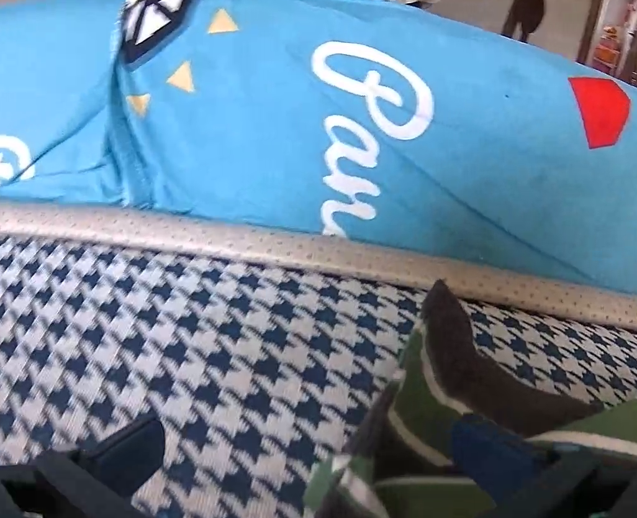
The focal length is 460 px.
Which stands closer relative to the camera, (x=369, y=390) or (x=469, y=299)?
(x=369, y=390)

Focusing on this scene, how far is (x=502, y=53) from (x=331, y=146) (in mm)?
141

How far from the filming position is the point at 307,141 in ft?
0.99

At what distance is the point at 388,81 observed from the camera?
0.29m

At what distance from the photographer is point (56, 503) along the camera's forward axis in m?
0.07

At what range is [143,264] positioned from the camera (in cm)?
28.7

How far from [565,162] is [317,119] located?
0.18 metres

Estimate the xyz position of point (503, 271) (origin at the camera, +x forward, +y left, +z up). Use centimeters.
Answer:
(31.6, -13.4, -0.7)

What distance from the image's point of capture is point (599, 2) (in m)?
2.84

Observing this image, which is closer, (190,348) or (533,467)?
(533,467)

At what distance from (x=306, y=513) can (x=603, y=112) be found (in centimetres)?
33.1

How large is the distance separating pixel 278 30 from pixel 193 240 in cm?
15.2

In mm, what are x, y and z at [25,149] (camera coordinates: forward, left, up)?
(305, 228, 93)

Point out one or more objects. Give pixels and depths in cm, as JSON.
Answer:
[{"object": "houndstooth cushion", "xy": [56, 331], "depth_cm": 23.3}, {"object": "blue printed bolster", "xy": [367, 120], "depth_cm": 29.7}]

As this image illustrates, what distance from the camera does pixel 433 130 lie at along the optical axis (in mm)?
298

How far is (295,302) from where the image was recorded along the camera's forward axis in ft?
0.90

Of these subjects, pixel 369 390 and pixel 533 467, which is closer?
pixel 533 467

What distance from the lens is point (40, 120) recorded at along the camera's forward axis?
0.980 ft
